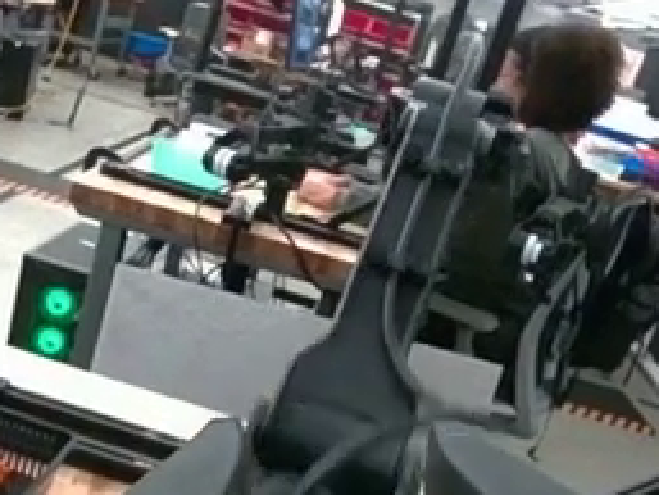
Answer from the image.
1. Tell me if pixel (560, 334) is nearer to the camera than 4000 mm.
yes
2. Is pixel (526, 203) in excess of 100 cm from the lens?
yes
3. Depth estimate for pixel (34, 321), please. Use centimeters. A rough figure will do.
215 cm
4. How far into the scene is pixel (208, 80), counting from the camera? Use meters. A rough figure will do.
2.94 m
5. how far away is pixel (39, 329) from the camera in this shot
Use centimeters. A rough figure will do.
215 cm
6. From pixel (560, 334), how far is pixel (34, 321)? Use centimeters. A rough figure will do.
134 cm
